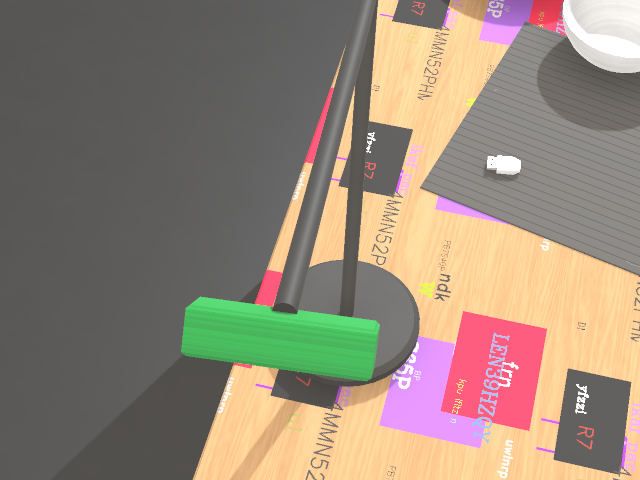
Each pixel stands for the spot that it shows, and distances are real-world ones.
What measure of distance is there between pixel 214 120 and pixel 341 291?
1.135m

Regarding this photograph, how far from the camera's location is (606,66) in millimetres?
1235

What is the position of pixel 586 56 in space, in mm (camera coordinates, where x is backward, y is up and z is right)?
(-1240, 180, 262)

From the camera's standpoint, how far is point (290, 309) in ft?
1.955

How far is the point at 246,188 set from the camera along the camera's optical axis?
2.044m

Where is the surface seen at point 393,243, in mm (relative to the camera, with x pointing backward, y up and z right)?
(-1133, -3, 66)

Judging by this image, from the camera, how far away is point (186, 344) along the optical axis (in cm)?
59.2

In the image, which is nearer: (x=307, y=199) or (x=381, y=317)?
(x=307, y=199)

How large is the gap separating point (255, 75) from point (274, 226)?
339 mm

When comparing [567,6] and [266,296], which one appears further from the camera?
[567,6]

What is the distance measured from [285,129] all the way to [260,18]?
0.279m

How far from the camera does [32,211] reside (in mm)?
2011

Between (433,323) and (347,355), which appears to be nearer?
(347,355)

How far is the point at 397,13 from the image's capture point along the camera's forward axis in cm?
132.1

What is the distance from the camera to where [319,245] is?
3.710 ft

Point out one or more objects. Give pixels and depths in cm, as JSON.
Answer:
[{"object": "plug", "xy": [504, 164], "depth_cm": 118.0}]

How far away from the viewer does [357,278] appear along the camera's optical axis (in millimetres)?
1086

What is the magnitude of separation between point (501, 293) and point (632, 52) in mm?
337
